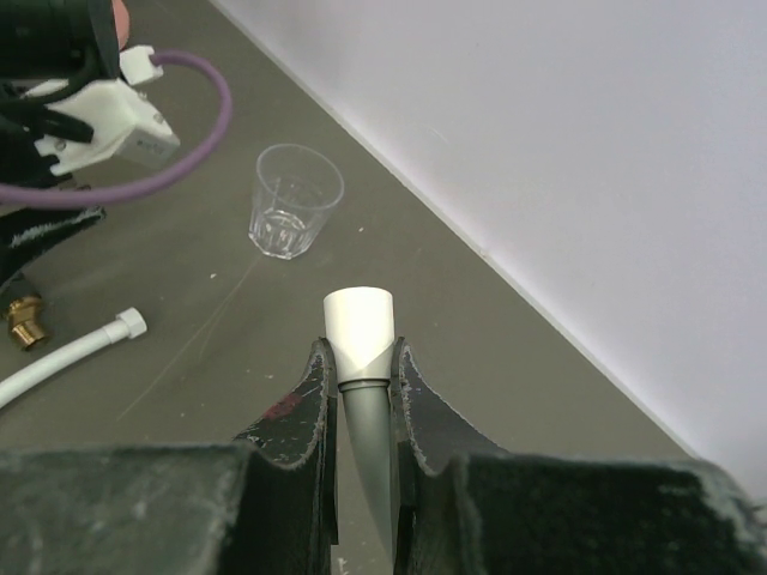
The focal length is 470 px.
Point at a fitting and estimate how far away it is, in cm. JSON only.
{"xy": [22, 314], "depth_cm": 33.8}
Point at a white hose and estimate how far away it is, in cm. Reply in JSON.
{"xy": [128, 326], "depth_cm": 37.0}
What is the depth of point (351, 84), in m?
0.660
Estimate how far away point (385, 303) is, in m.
0.146
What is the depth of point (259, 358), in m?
0.421
